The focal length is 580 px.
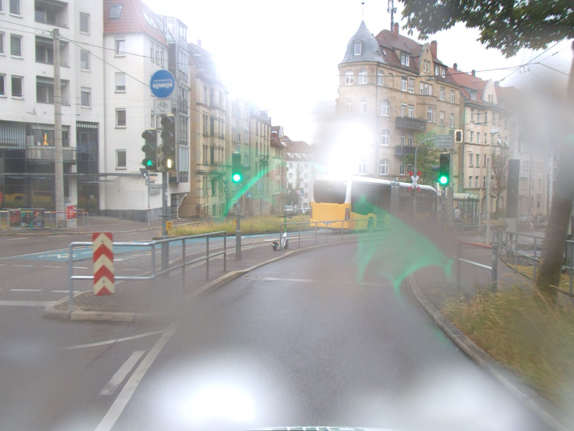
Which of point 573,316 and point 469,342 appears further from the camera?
point 469,342

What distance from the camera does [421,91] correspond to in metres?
76.2

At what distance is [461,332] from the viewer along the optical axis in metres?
6.98

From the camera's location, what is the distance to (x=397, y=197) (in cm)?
3953

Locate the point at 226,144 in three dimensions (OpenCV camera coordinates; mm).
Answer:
(-8199, -9117, 78670)

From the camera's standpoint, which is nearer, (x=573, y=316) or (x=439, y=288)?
(x=573, y=316)

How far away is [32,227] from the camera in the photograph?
27932 millimetres

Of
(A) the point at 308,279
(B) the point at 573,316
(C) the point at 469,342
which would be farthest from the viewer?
(A) the point at 308,279

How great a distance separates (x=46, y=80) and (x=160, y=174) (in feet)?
40.0

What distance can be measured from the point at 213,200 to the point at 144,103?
23474 millimetres

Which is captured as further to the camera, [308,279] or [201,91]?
[201,91]

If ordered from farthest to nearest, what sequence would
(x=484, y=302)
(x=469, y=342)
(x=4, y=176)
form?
(x=4, y=176)
(x=484, y=302)
(x=469, y=342)

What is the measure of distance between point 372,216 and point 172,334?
1171 inches

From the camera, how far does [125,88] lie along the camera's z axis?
47651 millimetres

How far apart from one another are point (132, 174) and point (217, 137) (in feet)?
69.5

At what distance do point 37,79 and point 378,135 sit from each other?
34015 mm

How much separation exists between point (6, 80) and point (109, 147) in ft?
31.5

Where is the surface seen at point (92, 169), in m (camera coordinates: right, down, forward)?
(-15.78, -3.58, 47.09)

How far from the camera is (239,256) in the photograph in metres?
17.1

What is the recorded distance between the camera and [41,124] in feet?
140

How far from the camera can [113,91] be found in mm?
47722

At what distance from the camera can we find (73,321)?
750 centimetres

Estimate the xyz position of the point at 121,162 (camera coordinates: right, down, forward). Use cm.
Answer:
(-1537, -472, 5372)
